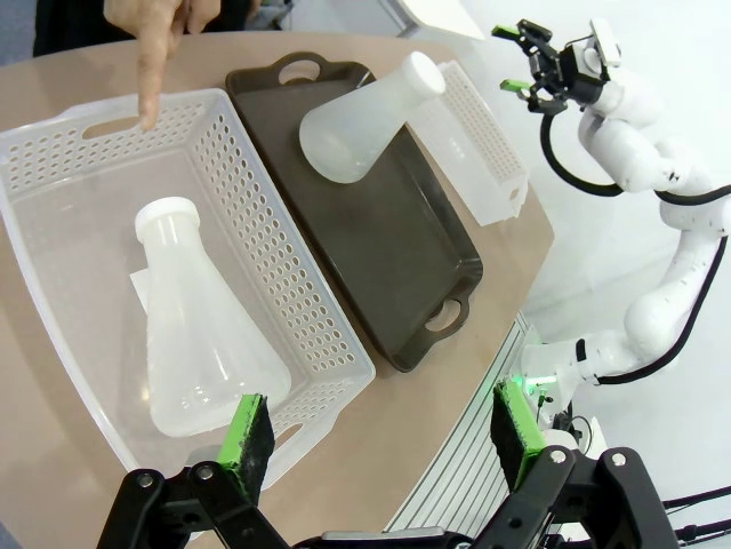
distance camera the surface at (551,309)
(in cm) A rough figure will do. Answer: Roughly 171 centimeters.
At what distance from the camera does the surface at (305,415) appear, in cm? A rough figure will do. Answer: Roughly 32 centimeters from the viewpoint.
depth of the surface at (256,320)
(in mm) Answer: Around 370 millimeters.
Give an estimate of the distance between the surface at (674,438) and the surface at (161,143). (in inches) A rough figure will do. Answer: It comes to 86 inches.
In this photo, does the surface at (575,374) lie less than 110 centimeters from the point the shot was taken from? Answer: Yes
